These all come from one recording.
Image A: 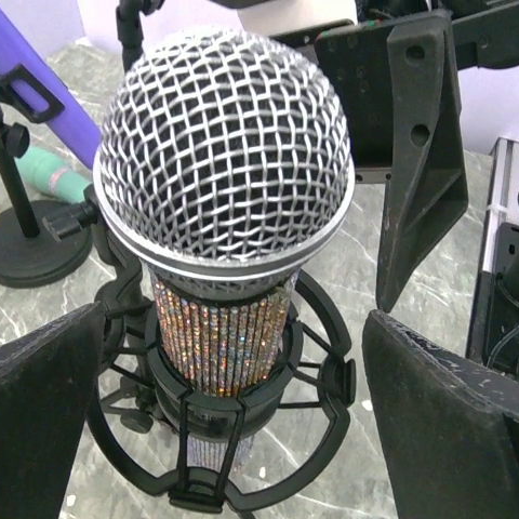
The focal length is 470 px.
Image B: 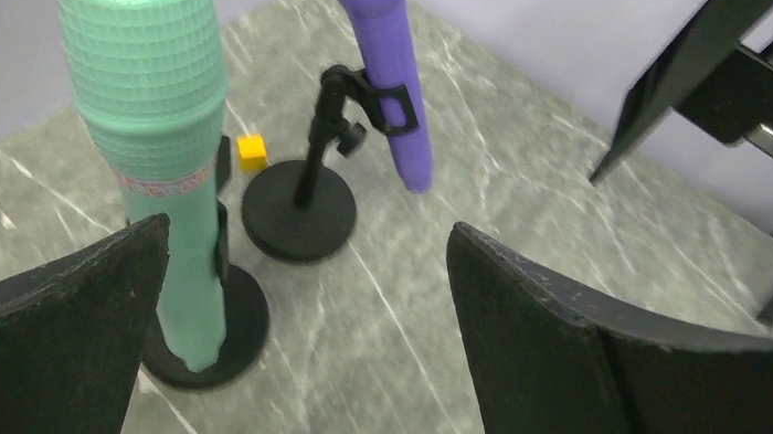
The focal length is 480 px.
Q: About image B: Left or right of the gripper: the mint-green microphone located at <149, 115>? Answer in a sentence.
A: Aligning the TCP with the mint-green microphone located at <149, 115> requires a shift to the left.
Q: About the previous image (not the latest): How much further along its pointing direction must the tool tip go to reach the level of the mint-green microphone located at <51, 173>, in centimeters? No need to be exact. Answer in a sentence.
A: The approach depth from the fingertips to the mint-green microphone located at <51, 173> is about 32 cm.
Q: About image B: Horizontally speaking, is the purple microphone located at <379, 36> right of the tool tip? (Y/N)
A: Y
